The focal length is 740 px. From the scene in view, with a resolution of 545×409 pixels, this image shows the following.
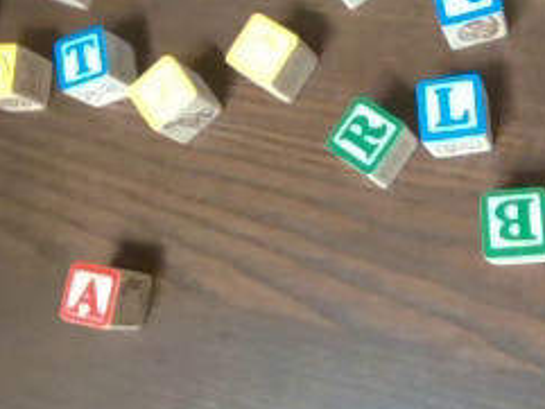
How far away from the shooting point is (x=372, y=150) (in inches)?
13.48

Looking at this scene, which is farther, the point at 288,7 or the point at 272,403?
the point at 288,7

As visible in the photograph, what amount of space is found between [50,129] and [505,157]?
264 millimetres

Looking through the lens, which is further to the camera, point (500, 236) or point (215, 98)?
point (215, 98)

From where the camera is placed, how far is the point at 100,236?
42.9 cm

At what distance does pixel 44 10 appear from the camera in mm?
475

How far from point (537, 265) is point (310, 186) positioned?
0.122m

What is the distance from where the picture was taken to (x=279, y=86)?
378 millimetres

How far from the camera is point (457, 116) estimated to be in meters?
0.328

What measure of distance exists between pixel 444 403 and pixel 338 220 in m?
0.104

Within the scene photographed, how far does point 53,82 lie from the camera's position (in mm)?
462

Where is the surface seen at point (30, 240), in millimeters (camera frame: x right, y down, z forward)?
(-134, 21, 447)

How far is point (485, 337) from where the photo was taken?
33.5 cm

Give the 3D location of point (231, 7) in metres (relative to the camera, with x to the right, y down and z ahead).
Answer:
(-0.021, -0.111, 0.423)

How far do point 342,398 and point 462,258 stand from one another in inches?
3.54

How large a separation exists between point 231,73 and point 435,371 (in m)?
0.195

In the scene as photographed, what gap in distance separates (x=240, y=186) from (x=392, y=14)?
0.399 feet

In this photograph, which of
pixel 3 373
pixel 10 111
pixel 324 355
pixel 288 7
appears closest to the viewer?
pixel 324 355

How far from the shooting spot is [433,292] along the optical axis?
34.8 cm

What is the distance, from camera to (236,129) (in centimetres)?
40.7

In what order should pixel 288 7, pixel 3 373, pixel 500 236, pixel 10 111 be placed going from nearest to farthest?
pixel 500 236, pixel 288 7, pixel 3 373, pixel 10 111

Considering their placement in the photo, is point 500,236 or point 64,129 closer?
point 500,236

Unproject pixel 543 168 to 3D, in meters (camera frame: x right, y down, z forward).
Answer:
(0.131, -0.017, 0.337)
